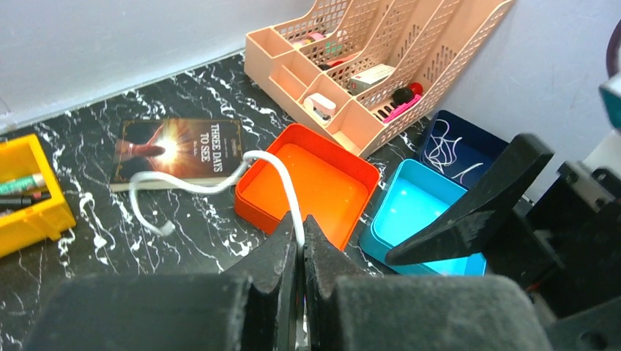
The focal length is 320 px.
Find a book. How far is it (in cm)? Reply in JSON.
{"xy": [184, 148], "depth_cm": 53.8}
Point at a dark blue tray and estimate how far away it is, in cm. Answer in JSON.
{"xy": [480, 148], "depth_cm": 69.8}
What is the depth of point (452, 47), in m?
0.65
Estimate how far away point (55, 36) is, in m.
0.48
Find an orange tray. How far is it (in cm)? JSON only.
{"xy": [335, 178], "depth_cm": 58.1}
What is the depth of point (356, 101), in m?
0.58
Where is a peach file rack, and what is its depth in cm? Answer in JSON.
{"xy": [421, 36], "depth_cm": 59.9}
